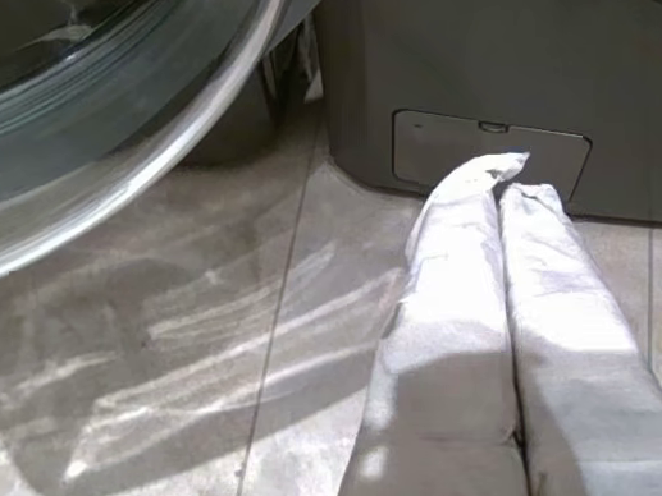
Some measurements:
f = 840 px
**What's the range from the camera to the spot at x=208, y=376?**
~73.2 cm.

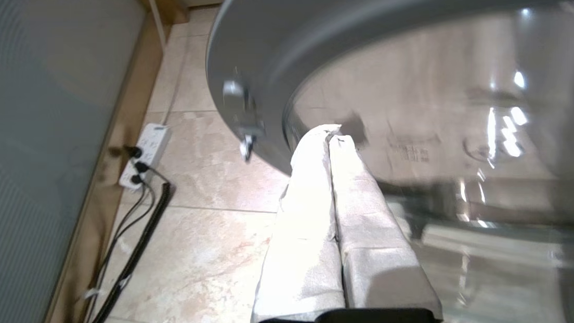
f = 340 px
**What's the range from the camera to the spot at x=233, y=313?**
~90.5 cm.

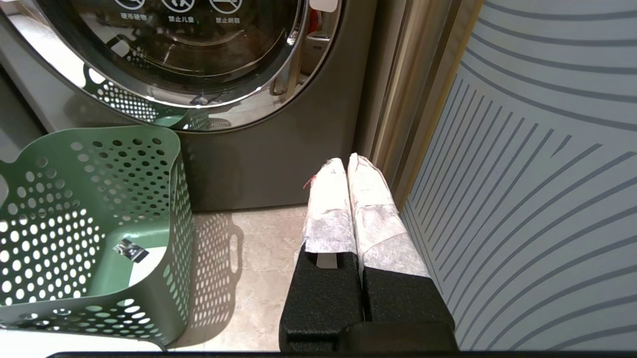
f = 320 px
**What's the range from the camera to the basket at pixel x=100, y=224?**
~76.7 cm.

